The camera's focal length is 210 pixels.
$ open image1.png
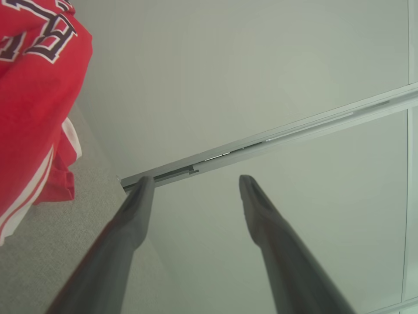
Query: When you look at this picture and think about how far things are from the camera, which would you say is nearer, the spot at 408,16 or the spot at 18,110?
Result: spot at 18,110
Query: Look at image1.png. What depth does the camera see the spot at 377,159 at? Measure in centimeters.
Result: 75.0
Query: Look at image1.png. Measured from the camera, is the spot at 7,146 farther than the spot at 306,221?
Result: no
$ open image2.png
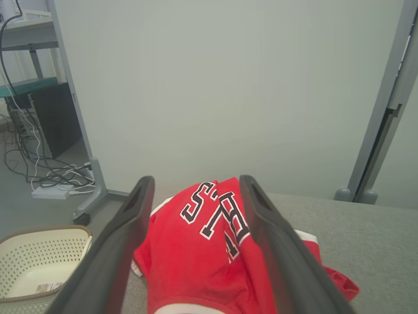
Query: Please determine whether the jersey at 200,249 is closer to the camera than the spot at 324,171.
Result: yes
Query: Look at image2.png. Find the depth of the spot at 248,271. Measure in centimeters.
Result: 19.5
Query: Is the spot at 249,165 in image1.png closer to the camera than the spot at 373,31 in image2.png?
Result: no
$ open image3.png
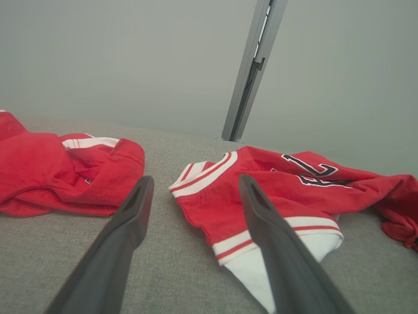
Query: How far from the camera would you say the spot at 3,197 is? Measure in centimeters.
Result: 17.3
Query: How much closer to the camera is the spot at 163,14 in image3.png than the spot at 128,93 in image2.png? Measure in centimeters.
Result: 18.7
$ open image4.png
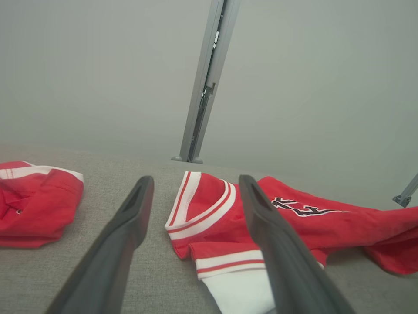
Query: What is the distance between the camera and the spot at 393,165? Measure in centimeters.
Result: 88.5
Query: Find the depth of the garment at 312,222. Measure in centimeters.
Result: 24.9
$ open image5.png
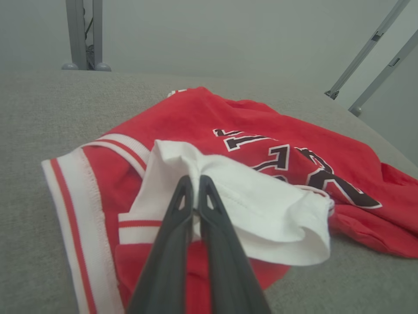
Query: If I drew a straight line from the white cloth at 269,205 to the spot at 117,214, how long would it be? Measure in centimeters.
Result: 8.8
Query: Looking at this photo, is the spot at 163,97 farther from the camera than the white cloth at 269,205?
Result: yes
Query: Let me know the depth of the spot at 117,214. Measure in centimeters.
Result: 11.8
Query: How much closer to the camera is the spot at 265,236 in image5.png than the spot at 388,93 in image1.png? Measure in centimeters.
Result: 56.6
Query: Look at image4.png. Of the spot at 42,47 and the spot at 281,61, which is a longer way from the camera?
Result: spot at 281,61
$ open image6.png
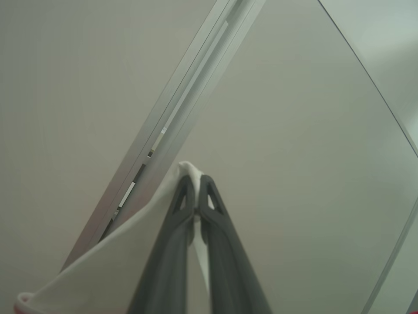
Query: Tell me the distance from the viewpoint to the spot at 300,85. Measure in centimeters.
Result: 46.1
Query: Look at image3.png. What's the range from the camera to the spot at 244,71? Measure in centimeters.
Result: 62.3
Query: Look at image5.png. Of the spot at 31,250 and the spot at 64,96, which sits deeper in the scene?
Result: spot at 64,96
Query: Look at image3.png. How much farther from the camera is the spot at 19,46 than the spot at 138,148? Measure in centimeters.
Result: 34.0
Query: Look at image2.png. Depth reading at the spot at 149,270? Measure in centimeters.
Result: 21.3
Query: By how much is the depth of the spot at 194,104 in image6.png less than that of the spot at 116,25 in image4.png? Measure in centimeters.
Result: 18.2
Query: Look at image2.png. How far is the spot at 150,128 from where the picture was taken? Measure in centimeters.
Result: 75.6
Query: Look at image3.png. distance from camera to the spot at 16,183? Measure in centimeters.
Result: 18.1
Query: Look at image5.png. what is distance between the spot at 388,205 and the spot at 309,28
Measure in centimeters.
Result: 69.0
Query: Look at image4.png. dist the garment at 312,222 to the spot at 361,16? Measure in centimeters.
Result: 68.9
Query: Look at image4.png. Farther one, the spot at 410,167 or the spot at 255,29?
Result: spot at 410,167
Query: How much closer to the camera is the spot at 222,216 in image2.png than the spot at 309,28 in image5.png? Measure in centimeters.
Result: 48.0
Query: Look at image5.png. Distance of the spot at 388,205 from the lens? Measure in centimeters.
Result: 21.9
